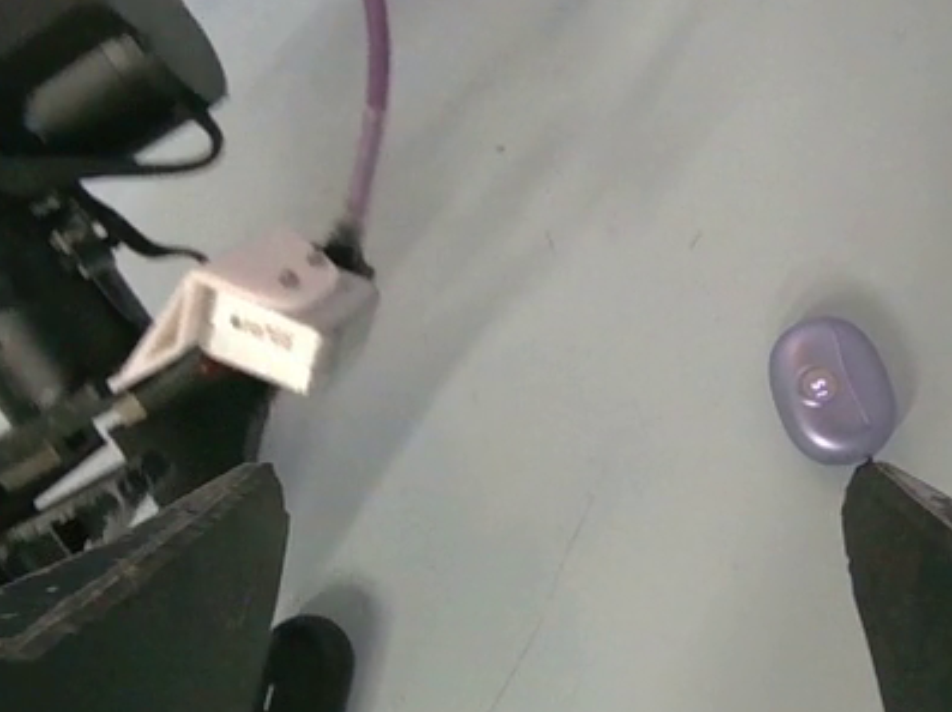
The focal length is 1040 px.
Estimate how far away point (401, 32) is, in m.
0.526
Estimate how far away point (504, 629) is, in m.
0.424
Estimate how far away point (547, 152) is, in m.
0.500
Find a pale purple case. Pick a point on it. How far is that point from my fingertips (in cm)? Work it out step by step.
Where the fingertips would meet: at (564, 485), depth ~ 14.9 cm
Pale purple case: at (830, 379), depth ~ 43.0 cm
Ahead = object depth - fingertip depth = 43.0 - 14.9 = 28.1 cm
Right of the fingertips ~ 11.0 cm
Down from the fingertips ~ -1.2 cm
Total distance = sqrt(ahead**2 + right**2 + down**2) = sqrt(28.1**2 + 11.0**2 + (-1.2)**2) = 30.2 cm
